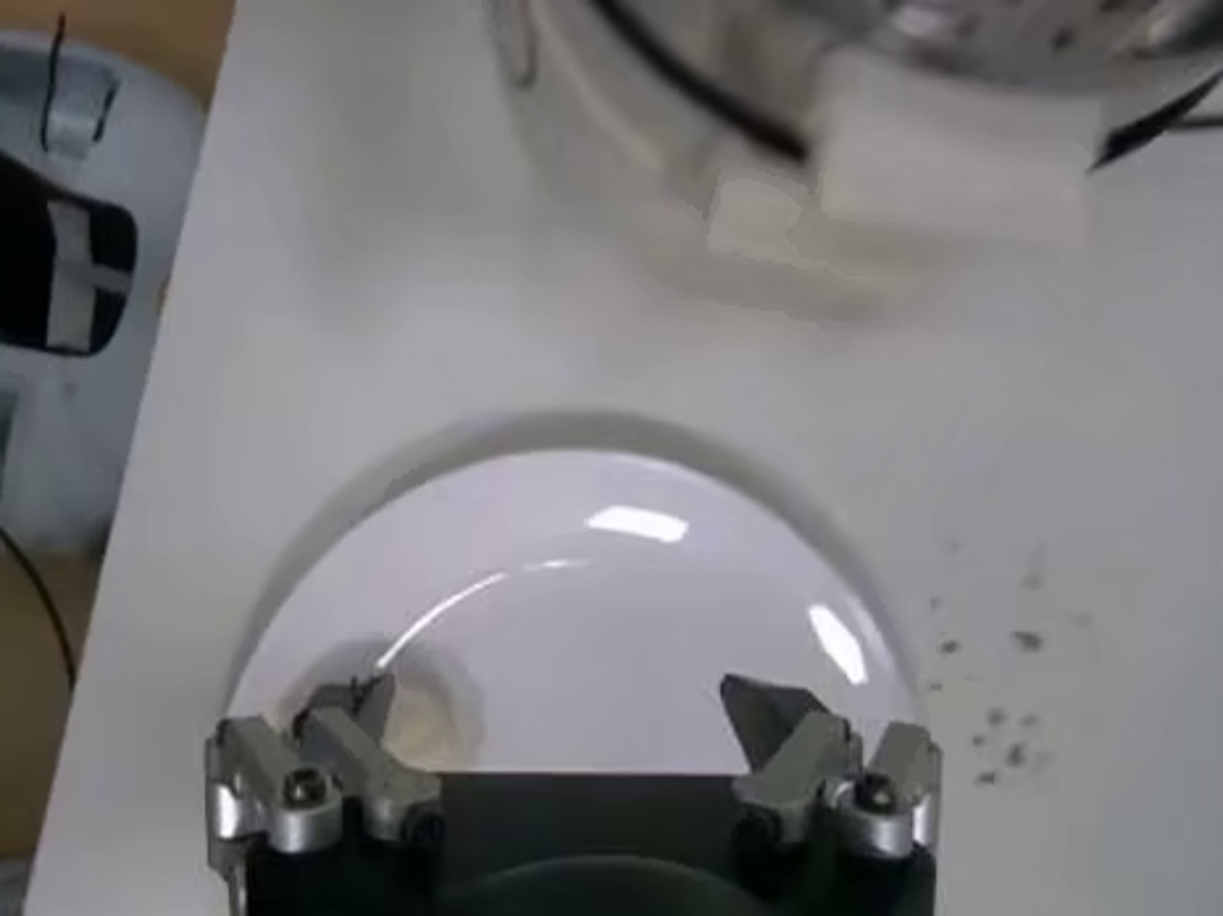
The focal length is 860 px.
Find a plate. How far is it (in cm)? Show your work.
Location: (577, 590)
Edges: (279, 605), (870, 615)
Size in the image = sqrt((870 - 279)^2 + (615 - 605)^2) = 591 px
Physical size: about 26.8 cm
Distance = focal length * physical size / size in the image = 860 * 26.8 / 591 = 39.0 cm
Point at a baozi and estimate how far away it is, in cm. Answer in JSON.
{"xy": [419, 717], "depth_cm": 38.9}
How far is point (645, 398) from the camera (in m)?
0.43
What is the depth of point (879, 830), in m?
0.15
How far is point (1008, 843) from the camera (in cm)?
41.2
